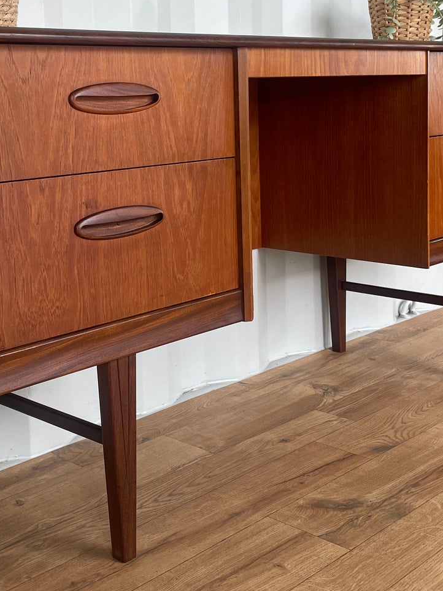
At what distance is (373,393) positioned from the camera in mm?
1969

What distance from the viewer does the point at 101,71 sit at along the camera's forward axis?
1091mm

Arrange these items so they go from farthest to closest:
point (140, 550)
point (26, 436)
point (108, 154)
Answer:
point (26, 436)
point (140, 550)
point (108, 154)

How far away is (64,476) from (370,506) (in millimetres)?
514

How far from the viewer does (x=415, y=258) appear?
1741 millimetres

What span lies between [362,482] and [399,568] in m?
0.27

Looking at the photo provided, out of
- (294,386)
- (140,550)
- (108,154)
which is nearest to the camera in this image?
(108,154)

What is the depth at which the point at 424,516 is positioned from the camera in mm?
1426

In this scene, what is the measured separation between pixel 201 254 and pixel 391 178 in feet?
2.01

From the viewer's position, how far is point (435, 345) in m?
2.31

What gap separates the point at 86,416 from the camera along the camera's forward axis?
1.76m

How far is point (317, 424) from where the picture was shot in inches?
70.7

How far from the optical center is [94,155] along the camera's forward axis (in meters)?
1.11

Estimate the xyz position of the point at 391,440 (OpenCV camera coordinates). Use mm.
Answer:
(310, 261, 1716)

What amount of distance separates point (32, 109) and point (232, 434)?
2.96ft

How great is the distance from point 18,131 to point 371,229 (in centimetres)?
96

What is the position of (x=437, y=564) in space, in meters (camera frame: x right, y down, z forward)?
(0.29, 0.36, 1.29)

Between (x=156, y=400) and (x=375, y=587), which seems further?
(x=156, y=400)

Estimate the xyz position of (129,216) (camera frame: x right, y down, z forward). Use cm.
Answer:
(-12, -10, 117)

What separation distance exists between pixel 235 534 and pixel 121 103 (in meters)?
0.66

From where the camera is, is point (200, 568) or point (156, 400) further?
point (156, 400)

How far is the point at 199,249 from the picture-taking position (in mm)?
1272

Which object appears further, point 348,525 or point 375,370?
point 375,370
